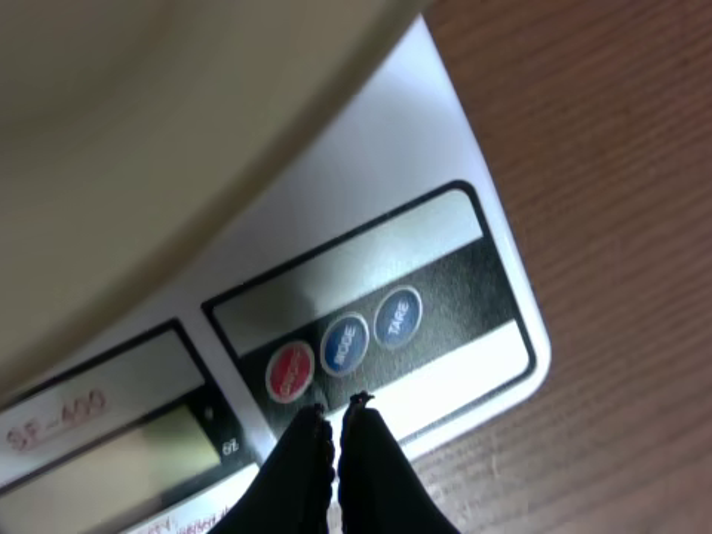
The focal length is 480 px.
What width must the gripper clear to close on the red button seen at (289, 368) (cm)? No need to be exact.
1 cm
